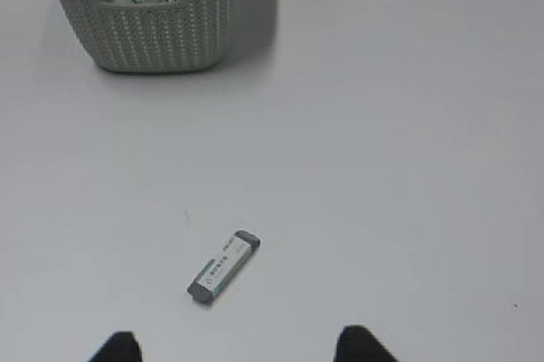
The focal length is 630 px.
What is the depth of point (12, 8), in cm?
60.0
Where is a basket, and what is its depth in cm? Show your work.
Pixel: (182, 35)
Edges: (68, 18), (237, 18)
Size in pixels = 237 − 68 = 169 px
Real size ≈ 13.2 cm
Distance = focal length × real size ÷ size in pixels = 630 × 13.2 ÷ 169 = 49.2 cm
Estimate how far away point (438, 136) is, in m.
0.481
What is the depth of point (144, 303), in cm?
40.5
